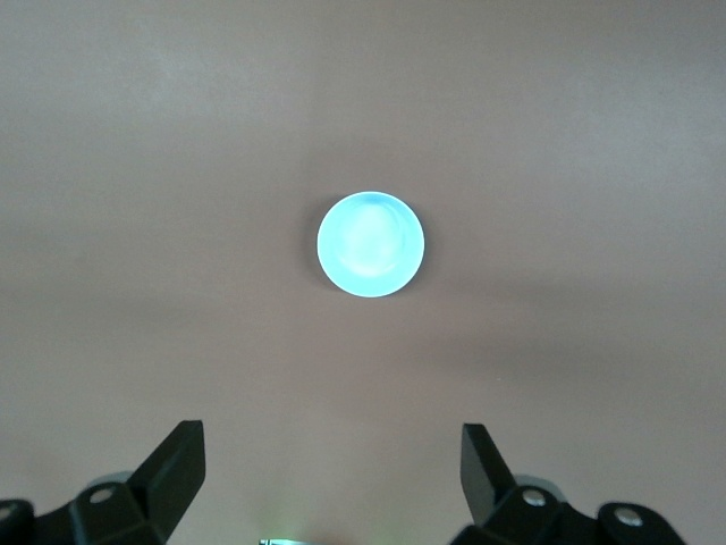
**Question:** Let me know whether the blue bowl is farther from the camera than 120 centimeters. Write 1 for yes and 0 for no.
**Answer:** 0

